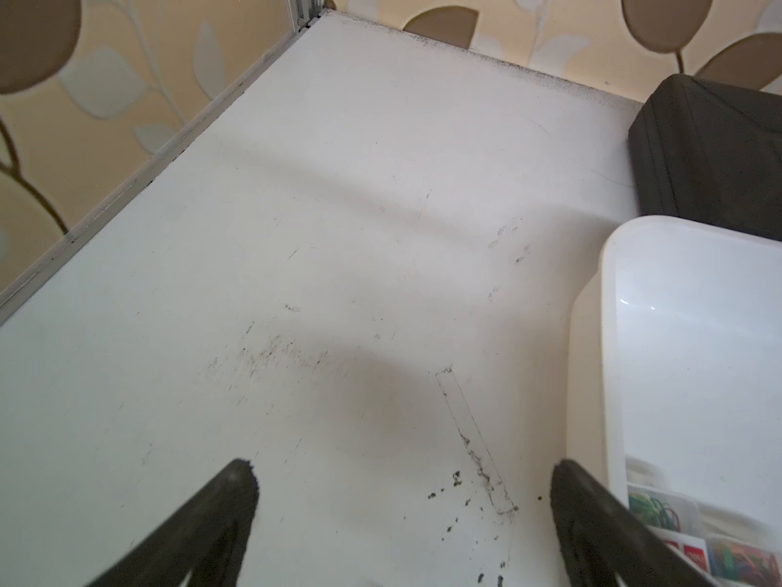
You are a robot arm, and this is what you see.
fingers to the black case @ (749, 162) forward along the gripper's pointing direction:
20 centimetres.
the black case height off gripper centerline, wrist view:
6 centimetres up.
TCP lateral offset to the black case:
26 centimetres to the right.
